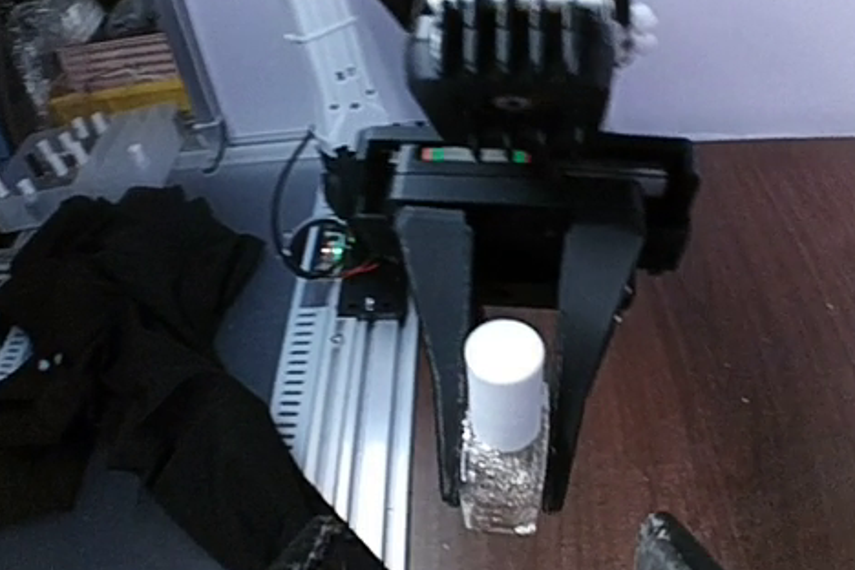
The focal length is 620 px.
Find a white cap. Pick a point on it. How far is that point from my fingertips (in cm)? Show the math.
Where the fingertips would meet: at (491, 548), depth ~ 9.2 cm
White cap: at (503, 348), depth ~ 12.1 cm
Ahead = object depth - fingertip depth = 12.1 - 9.2 = 2.9 cm
Right of the fingertips ~ 0.3 cm
Down from the fingertips ~ -2.9 cm
Distance = sqrt(ahead**2 + right**2 + down**2) = sqrt(2.9**2 + 0.3**2 + (-2.9)**2) = 4.1 cm
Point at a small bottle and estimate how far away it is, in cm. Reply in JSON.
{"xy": [503, 450], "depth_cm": 13.5}
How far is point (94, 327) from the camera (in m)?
0.520
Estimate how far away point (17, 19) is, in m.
0.740
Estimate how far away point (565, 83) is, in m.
0.097
